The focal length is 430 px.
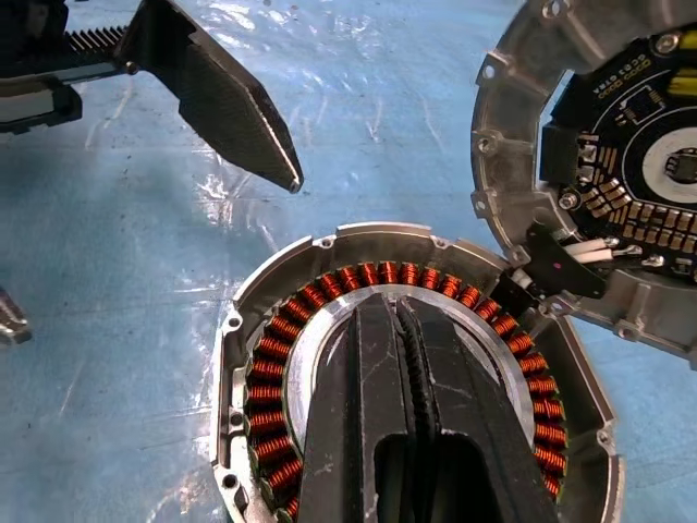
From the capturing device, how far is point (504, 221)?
114 mm

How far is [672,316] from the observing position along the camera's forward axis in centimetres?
9.4

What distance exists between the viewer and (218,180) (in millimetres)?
181

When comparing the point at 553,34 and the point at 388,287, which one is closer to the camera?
the point at 553,34

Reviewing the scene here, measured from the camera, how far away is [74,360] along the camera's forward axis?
12.4 centimetres

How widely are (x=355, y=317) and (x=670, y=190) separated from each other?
7.1cm

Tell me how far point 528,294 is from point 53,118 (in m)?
0.151

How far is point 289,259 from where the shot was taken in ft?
0.376

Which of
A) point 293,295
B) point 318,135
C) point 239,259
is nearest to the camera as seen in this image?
point 293,295

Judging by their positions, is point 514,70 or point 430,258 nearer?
point 514,70

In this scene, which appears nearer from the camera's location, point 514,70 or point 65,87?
point 514,70

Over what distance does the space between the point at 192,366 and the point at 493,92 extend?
0.369ft

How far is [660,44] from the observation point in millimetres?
79

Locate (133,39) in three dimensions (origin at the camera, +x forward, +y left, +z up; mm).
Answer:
(130, 64, 68)

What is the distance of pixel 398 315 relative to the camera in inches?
3.55

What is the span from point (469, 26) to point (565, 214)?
0.946 ft

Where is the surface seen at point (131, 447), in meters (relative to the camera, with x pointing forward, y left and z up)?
(0.113, 0.056, -0.049)

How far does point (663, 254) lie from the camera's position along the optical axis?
0.094 m

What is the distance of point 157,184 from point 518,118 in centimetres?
13.8

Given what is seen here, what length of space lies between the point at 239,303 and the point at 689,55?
107 mm

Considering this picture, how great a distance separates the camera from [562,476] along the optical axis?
10.0 centimetres

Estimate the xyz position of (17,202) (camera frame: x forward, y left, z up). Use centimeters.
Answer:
(15.5, 11.8, 2.2)

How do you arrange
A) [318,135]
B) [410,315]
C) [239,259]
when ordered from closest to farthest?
[410,315]
[239,259]
[318,135]
